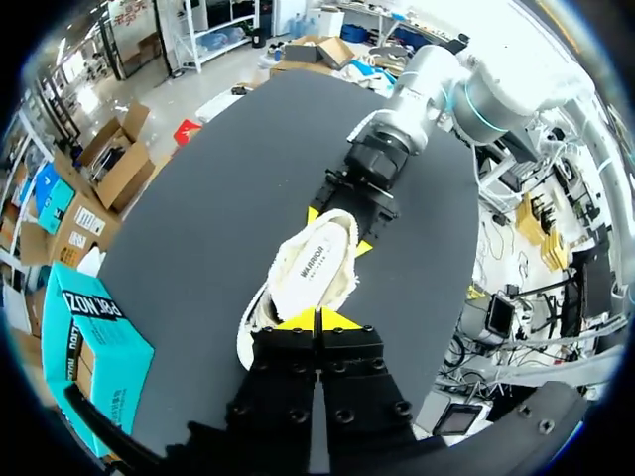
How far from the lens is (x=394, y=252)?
0.344 meters

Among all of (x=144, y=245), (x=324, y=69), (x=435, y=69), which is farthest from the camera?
(x=324, y=69)

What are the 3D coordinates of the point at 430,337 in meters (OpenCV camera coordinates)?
(0.191, 0.181, 0.294)

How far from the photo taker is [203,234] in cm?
32.1

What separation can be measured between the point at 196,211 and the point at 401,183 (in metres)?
0.401

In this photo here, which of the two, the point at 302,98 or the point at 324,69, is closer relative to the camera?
the point at 302,98

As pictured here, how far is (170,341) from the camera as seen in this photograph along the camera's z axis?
248mm

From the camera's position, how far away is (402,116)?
253 millimetres

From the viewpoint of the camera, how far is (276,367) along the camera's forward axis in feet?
0.216

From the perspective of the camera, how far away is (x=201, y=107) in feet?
3.636

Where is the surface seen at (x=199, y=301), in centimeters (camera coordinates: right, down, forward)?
(-18.9, 10.9, 28.1)

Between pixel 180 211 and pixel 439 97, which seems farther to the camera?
pixel 180 211

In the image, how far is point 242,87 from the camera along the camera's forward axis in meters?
1.189

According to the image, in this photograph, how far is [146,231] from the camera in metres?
0.309

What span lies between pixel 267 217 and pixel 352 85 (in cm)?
51.4

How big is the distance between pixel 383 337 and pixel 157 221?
457 millimetres

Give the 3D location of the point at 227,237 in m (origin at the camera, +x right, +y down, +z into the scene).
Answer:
(-0.152, 0.007, 0.324)

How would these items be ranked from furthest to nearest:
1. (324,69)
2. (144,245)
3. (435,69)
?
(324,69)
(144,245)
(435,69)

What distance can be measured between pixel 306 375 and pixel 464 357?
1286 millimetres

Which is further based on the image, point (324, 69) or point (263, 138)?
point (324, 69)

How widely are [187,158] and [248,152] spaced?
0.148 m

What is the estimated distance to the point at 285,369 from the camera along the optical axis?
0.214ft

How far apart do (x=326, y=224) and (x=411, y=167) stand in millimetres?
260
